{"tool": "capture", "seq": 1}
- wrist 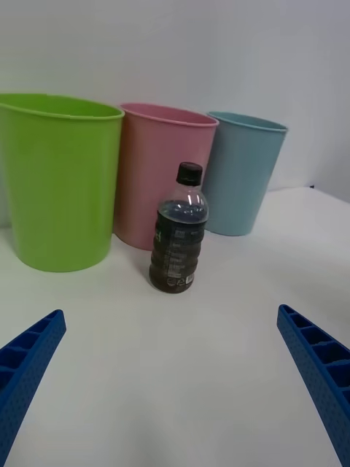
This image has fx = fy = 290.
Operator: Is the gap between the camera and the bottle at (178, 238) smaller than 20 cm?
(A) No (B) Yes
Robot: (A) No
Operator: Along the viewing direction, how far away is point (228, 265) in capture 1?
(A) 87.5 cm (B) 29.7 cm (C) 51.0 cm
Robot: (C) 51.0 cm
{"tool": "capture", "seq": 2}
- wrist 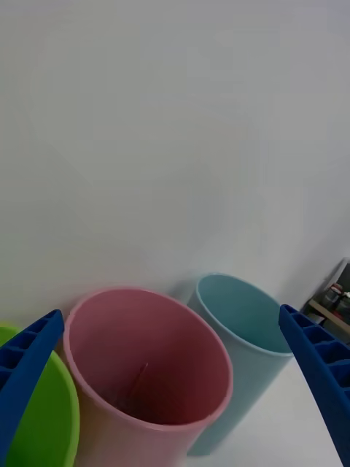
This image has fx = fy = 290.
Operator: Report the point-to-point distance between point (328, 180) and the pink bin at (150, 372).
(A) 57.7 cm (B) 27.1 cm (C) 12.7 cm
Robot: (A) 57.7 cm
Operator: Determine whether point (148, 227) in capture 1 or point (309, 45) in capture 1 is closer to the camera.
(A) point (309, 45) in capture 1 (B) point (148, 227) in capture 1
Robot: (B) point (148, 227) in capture 1
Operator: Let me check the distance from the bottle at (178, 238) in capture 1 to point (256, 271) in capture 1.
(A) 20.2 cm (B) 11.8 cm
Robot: (A) 20.2 cm
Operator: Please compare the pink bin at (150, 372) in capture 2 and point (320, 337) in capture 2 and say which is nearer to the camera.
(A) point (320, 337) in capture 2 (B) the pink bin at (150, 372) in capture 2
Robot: (A) point (320, 337) in capture 2
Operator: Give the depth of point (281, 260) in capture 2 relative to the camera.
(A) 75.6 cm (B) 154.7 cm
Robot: (A) 75.6 cm
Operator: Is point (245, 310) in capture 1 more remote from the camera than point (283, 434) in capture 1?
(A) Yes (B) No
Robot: (A) Yes
